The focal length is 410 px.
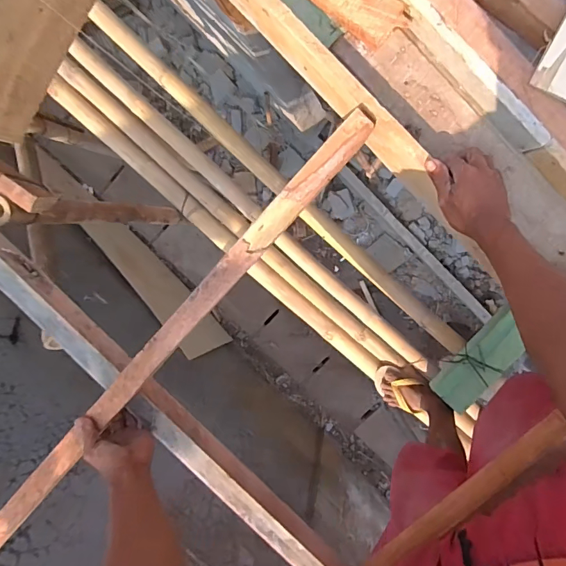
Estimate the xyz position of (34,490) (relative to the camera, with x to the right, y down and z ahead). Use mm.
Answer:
(-374, 319, 690)

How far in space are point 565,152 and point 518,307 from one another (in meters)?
0.229

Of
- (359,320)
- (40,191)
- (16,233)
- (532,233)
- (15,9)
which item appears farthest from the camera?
(359,320)

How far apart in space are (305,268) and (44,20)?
813 mm

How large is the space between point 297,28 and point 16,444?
1911 millimetres

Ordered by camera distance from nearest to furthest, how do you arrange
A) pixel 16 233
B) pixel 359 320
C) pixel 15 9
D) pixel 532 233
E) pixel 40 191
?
pixel 532 233, pixel 15 9, pixel 40 191, pixel 16 233, pixel 359 320

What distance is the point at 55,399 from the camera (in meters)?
1.998

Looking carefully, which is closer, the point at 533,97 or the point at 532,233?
the point at 533,97

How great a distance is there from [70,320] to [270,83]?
1870 millimetres

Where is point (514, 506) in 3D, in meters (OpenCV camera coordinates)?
(0.296, 0.283, 0.498)

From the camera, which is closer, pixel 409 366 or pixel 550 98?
pixel 550 98

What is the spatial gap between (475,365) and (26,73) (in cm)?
115.8

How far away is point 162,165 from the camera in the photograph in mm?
1273

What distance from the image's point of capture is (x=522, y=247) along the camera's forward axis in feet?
1.872

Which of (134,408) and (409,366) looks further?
(409,366)

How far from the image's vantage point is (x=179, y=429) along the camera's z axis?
2.286ft

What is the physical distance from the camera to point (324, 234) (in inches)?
46.23

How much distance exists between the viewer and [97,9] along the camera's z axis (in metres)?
1.185

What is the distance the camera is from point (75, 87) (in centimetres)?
126.9

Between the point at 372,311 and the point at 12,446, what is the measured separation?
153.0 centimetres

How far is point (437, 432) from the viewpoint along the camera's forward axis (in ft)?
3.545

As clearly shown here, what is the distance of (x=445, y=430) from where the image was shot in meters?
1.080

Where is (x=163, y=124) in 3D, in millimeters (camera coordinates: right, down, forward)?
(-345, -474, 1252)
